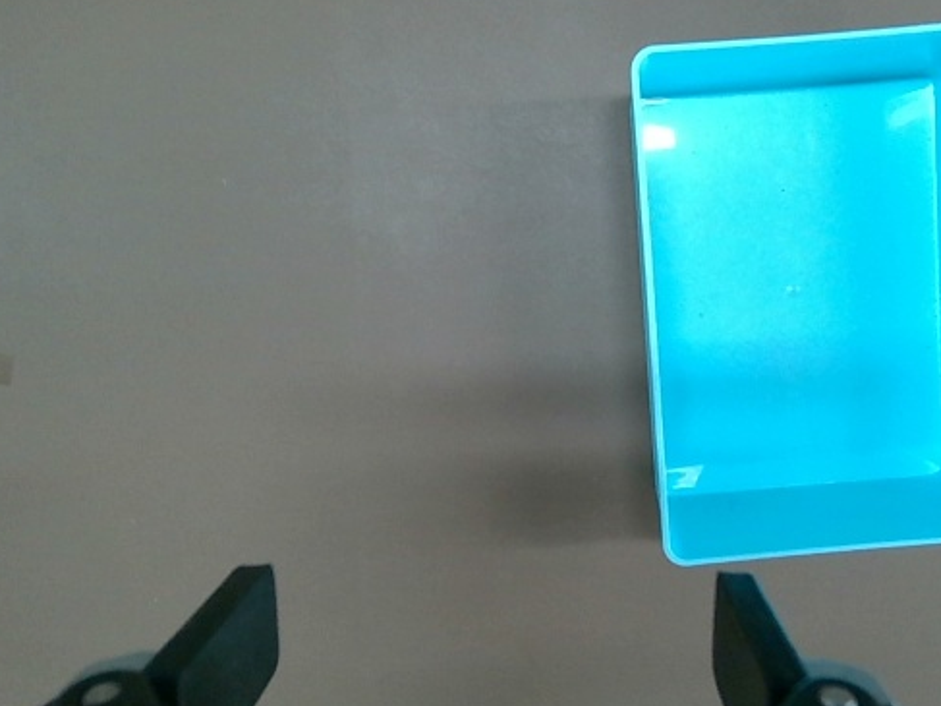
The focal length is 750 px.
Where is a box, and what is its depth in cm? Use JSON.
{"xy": [837, 287], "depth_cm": 55.3}
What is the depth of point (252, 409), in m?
0.559
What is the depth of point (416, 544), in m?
0.571
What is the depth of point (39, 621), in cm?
57.6
